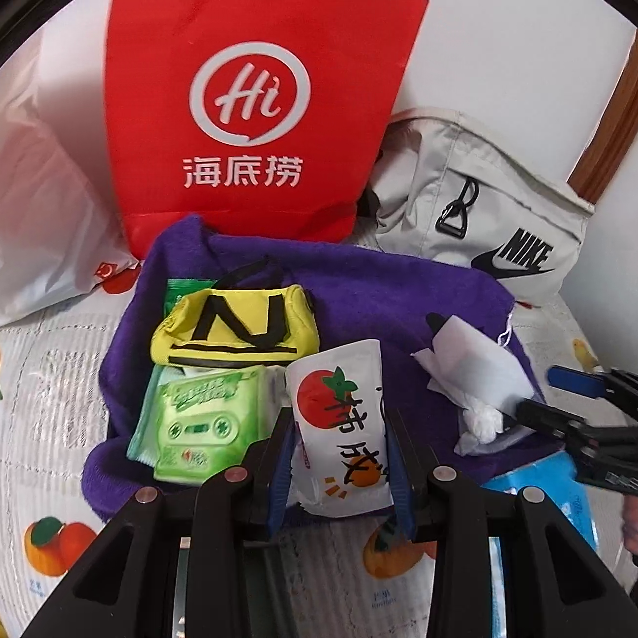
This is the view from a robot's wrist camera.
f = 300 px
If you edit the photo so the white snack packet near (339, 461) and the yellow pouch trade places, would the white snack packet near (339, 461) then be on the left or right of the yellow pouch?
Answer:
left
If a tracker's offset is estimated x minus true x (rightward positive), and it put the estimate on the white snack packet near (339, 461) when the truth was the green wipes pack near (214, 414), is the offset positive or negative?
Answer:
positive
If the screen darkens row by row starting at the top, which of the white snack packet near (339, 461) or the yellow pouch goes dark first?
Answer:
the yellow pouch
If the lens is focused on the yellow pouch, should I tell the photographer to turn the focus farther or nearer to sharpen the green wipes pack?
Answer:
nearer
